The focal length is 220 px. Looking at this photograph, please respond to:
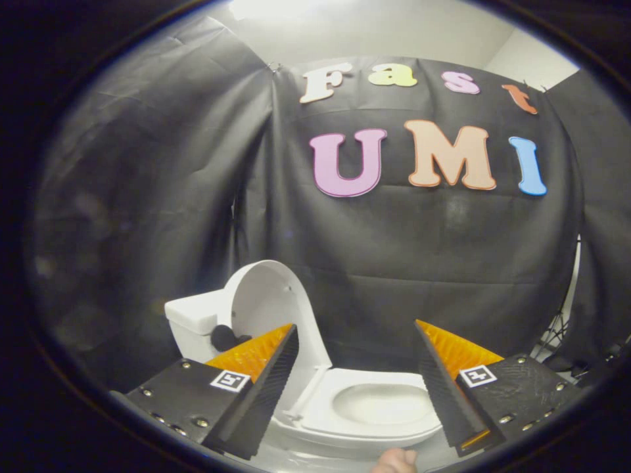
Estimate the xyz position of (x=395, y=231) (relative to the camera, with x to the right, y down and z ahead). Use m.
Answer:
(0.292, -0.023, 0.754)

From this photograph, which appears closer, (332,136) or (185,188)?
(185,188)

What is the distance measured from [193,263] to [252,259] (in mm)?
247

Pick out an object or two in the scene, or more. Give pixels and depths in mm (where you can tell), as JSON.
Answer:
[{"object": "lid", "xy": [267, 301]}, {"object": "dark cloth wall", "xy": [389, 262], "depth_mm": 759}, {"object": "seat", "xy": [324, 421]}, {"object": "toilet", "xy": [363, 410]}, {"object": "tank", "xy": [191, 321]}]

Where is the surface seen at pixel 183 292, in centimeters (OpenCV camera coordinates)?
(-47.3, 21.2, 63.1)

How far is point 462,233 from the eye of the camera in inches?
25.61

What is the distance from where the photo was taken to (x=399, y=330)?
2.387ft

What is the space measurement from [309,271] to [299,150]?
62.2 cm

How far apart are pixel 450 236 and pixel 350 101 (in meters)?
0.829

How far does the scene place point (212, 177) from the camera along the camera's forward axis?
721 mm

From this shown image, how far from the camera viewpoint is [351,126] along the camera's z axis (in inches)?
32.32

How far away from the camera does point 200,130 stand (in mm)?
661

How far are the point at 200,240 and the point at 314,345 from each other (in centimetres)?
55.0

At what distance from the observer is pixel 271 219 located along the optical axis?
91.8 cm

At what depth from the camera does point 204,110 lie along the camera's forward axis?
64.9 cm

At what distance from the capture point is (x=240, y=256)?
83.6 centimetres
